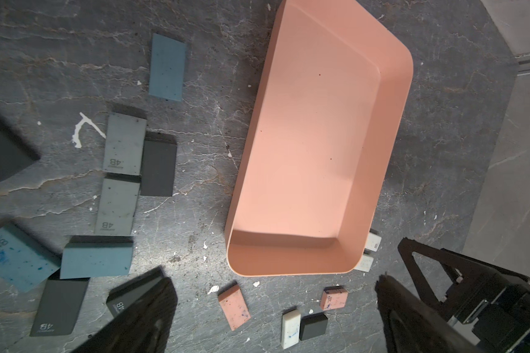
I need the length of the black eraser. 4.4cm
